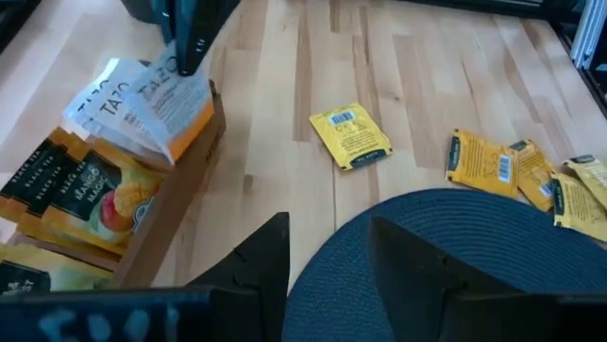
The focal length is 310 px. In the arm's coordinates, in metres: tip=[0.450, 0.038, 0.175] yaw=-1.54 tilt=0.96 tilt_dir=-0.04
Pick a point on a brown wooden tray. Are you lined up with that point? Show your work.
Brown wooden tray: at (181, 194)
Where the gripper would land if it went straight down: (299, 314)
Gap right in the picture ≈ -0.100 m
Gap up in the picture ≈ 0.083 m
Picture right, in the arm's axes = (cos(yaw), sin(yaw)) = (cos(-1.54), sin(-1.54)) = (0.031, -1.000)
Picture up, in the arm's axes = (-sin(yaw), cos(yaw)) = (1.000, 0.031)
Move = gap right × picture right + gap up × picture up = -0.100 × (0.031, -1.000) + 0.083 × (1.000, 0.031) = (0.080, 0.103) m
Goal = tip + move = (0.450, 0.038) + (0.080, 0.103) = (0.530, 0.141) m
Length of the move = √(0.080² + 0.103²) = 0.130 m
Lined up (within 0.02 m)? 0.130 ≥ 0.02, so no
